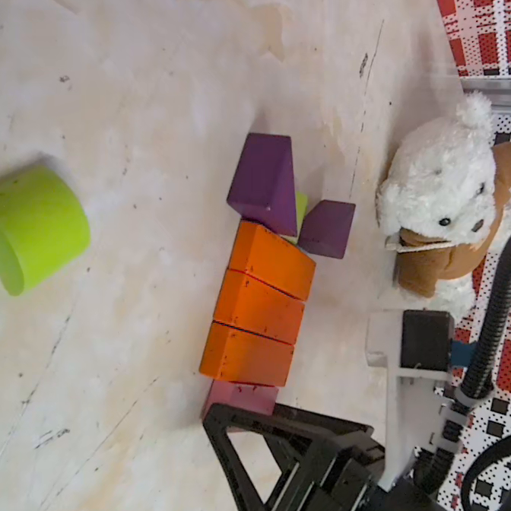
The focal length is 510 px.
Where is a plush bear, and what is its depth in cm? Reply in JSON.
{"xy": [455, 174], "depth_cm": 48.0}
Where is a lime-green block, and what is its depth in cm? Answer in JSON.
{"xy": [29, 215], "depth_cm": 17.4}
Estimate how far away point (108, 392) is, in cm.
24.0
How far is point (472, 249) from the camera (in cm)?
59.9
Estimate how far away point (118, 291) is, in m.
0.235
